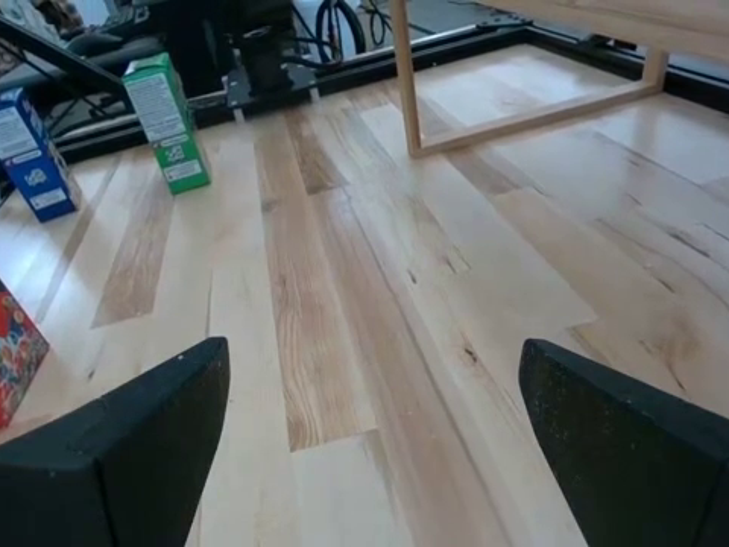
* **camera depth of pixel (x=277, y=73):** 68.1 cm.
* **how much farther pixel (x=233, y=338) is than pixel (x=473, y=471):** 9.8 cm.
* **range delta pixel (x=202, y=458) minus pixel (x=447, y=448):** -14.1 cm.
